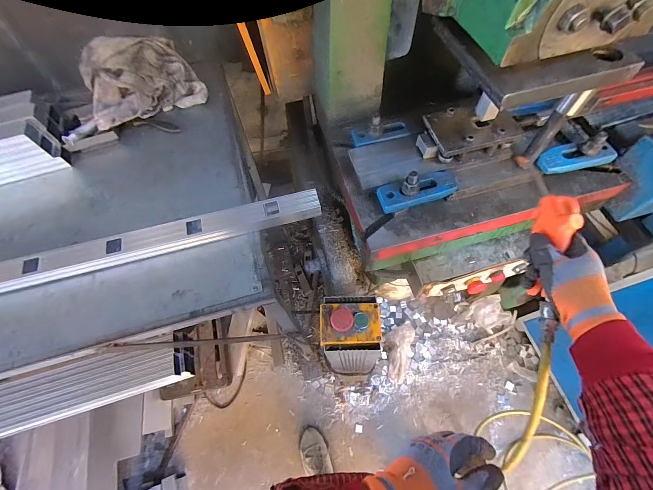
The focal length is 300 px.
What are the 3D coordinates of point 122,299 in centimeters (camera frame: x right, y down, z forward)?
(-33.9, 9.1, 49.2)

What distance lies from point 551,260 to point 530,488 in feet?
3.75

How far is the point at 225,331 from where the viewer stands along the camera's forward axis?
1.14 m

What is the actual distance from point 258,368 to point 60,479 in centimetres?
62.7

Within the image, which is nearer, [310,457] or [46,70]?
[310,457]

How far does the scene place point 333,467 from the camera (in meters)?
1.06

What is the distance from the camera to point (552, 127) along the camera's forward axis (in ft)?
1.59

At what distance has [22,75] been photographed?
3.814 feet

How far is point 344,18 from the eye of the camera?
51.3 centimetres

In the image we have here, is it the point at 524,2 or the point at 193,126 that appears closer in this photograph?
the point at 524,2

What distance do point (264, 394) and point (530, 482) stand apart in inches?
39.27

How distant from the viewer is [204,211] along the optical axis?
0.55m

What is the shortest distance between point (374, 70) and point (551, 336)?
0.56 meters

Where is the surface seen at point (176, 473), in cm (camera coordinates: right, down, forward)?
(-53.9, 81.9, 106.0)

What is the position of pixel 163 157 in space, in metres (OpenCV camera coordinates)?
(-0.342, -0.183, 0.619)

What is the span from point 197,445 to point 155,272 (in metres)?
0.97

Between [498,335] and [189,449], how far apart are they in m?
1.29

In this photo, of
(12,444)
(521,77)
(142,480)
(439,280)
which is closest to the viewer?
(521,77)

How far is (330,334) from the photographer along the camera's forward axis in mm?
522

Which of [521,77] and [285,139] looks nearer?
[521,77]

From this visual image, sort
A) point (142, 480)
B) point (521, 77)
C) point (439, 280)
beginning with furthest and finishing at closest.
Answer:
1. point (142, 480)
2. point (439, 280)
3. point (521, 77)

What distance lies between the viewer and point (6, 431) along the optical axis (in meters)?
0.55

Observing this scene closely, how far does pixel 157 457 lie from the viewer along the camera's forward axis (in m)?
1.14
